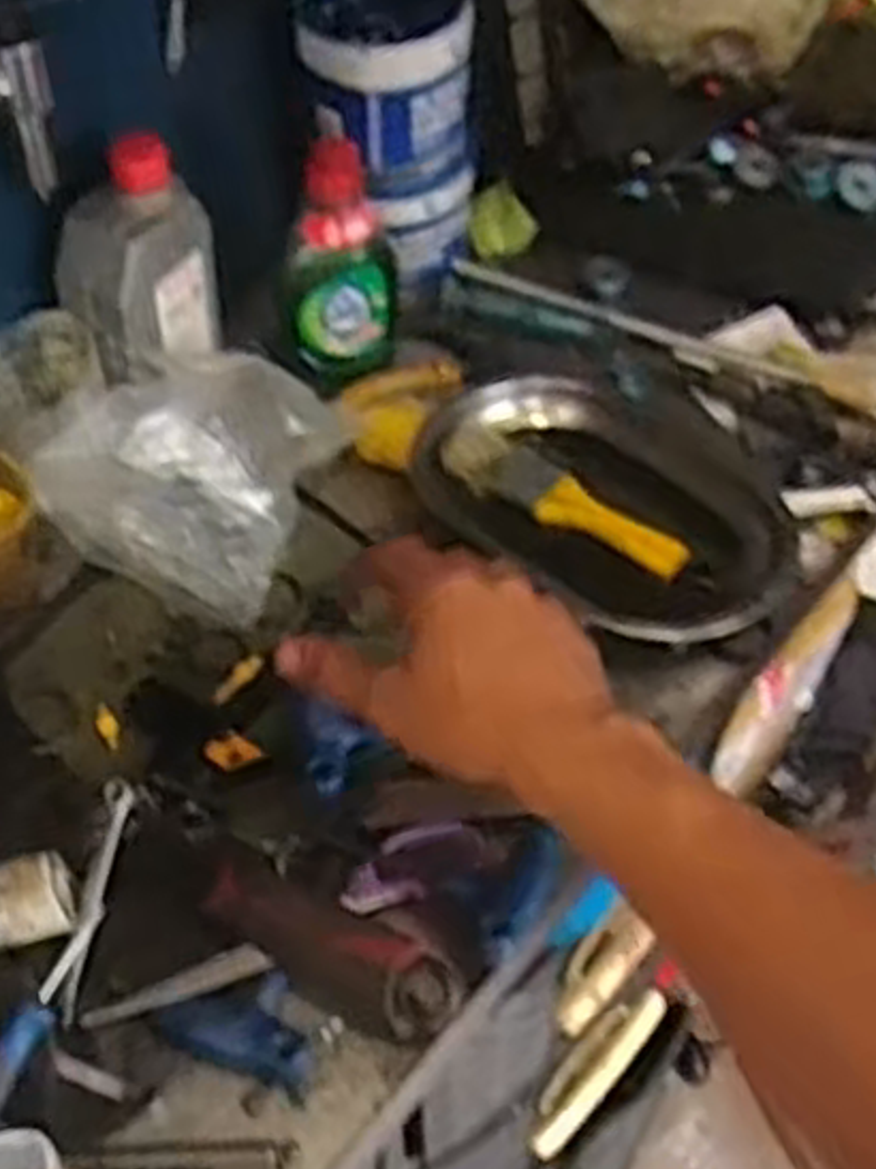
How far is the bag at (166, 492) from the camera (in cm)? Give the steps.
Edge pixels: (33, 450), (279, 572)
Physical size ≈ 15.6 cm
Size in the image = √((279 - 33)² + (572 - 450)²) = 275 px
Focal length ≈ 1450 px
Depth = focal length · physical size / size in the image = 1450 · 15.6 / 275 = 82.3 cm
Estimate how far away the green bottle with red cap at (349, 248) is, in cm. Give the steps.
Edge pixels: (339, 136), (338, 391)
Physical size ≈ 15.0 cm
Size in the image = √((339 - 338)² + (391 - 136)²) = 255 px
Depth = focal length · physical size / size in the image = 1450 · 15.0 / 255 = 85.3 cm
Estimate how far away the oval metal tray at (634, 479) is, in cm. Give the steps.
Edge pixels: (455, 395), (774, 610)
Physical size ≈ 21.6 cm
Size in the image = √((774 - 455)² + (610 - 395)²) = 385 px
Depth = focal length · physical size / size in the image = 1450 · 21.6 / 385 = 81.4 cm
